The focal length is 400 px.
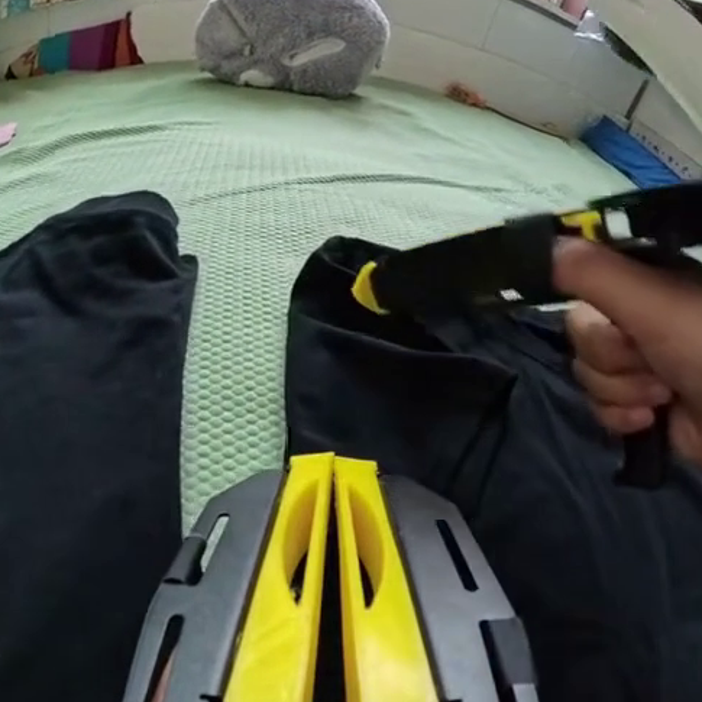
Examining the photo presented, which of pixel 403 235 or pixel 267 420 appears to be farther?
pixel 403 235

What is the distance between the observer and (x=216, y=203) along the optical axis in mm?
452

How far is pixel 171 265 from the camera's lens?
0.972 ft

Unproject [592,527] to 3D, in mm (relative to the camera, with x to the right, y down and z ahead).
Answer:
(194, 125, 265)

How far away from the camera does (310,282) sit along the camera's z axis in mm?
351

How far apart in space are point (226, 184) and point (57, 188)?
263 millimetres

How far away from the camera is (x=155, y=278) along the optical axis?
0.287 m

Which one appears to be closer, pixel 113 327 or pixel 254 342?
pixel 113 327

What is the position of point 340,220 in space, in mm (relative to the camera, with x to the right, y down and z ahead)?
(-11, -153, 475)

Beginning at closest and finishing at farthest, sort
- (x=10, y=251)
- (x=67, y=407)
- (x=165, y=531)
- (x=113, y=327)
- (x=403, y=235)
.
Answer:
1. (x=165, y=531)
2. (x=67, y=407)
3. (x=113, y=327)
4. (x=10, y=251)
5. (x=403, y=235)

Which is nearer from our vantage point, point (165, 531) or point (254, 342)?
point (165, 531)

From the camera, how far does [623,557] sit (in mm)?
252

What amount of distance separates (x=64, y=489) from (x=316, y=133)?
762 mm

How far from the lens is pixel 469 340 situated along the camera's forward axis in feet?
1.208

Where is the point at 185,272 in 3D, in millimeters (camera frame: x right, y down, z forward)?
(-128, -68, 313)

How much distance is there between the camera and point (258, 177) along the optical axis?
0.525 metres

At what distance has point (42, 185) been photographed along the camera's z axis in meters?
0.498

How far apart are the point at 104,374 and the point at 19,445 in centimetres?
6.9

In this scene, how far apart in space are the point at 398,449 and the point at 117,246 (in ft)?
0.860

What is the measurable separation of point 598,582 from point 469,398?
17.7 centimetres

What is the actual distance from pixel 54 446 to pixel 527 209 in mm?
771

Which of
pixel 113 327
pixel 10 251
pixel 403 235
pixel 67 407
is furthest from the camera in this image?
pixel 403 235

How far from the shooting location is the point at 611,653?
19.7 centimetres
